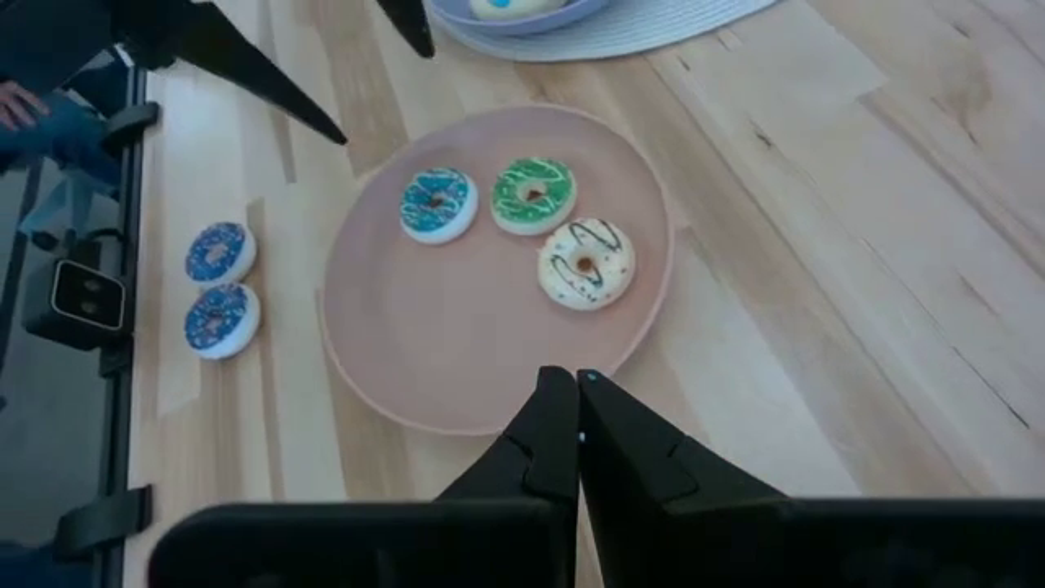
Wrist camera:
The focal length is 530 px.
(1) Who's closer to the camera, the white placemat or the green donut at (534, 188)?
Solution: the green donut
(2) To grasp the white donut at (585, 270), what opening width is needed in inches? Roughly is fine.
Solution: 2 inches
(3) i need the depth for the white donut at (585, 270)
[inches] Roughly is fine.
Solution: 10 inches
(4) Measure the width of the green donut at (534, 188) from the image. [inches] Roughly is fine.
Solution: 2 inches
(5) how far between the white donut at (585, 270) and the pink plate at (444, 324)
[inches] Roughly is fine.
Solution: 3 inches
